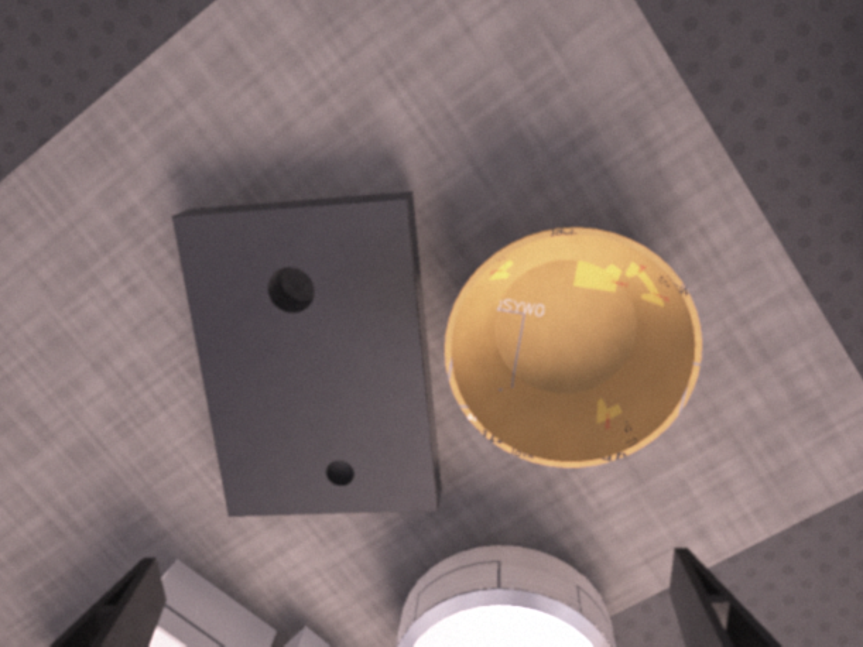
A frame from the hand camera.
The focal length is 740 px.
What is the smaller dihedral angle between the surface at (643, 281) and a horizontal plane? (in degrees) 54
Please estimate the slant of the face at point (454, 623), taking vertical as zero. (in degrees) 88
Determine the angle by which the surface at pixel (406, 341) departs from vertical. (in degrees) 90
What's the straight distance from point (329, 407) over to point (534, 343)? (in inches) 3
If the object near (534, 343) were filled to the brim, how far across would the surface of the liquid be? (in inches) 3
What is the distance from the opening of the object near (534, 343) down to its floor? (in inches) 1
